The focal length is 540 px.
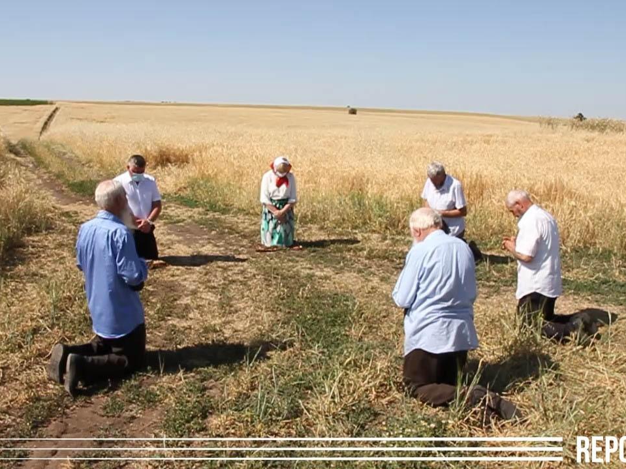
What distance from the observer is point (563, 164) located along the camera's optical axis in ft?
52.9

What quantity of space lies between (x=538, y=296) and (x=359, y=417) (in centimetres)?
228

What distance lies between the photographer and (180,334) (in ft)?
17.0

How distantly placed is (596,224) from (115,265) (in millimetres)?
7446

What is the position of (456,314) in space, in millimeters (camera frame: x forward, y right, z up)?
(3748, 981, -549)

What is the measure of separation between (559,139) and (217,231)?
87.3 feet

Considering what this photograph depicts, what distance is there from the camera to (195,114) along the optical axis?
60.8 m

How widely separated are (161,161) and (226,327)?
1411cm

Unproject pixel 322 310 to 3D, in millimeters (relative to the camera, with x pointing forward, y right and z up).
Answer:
(5751, 94, -810)

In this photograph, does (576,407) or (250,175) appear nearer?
(576,407)

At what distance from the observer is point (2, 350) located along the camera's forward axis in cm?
451

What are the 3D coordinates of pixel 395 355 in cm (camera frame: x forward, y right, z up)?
(463, 70, -103)

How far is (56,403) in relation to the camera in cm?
386

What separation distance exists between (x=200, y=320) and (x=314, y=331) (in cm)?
123

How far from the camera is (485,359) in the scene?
4.56 m

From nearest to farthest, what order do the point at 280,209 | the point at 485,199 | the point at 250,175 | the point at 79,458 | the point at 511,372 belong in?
the point at 79,458, the point at 511,372, the point at 280,209, the point at 485,199, the point at 250,175

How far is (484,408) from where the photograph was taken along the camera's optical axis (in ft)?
11.8

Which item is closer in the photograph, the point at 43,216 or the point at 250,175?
the point at 43,216

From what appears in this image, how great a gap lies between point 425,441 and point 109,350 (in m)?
2.51

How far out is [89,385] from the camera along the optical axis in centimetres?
412

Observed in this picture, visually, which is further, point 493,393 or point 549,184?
point 549,184

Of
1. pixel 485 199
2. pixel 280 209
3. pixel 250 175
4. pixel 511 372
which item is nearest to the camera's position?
pixel 511 372

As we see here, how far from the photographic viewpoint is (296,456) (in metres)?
3.30
